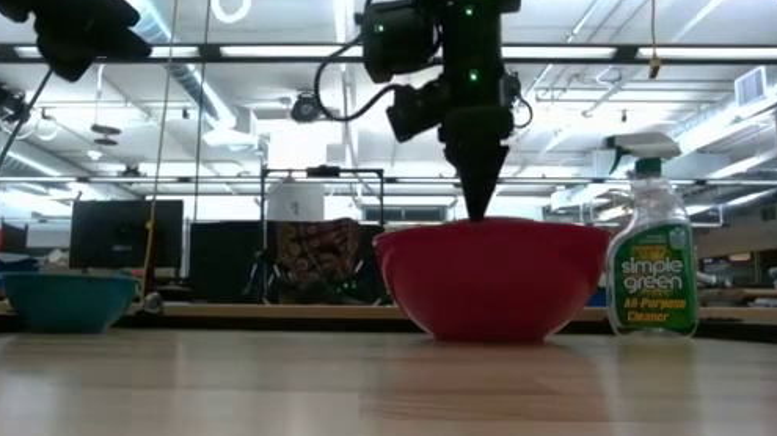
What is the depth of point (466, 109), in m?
0.412
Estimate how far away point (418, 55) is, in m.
0.494
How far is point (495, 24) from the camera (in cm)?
47.3
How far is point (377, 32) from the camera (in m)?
0.493
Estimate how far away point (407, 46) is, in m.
0.490
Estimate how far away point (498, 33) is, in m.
0.479
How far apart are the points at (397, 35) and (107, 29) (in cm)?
25.2
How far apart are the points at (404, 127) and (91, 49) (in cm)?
26.9
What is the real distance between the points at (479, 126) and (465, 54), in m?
0.100
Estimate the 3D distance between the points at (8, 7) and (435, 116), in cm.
35.1
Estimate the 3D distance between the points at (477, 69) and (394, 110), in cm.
8.5
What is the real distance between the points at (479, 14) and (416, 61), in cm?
7.0
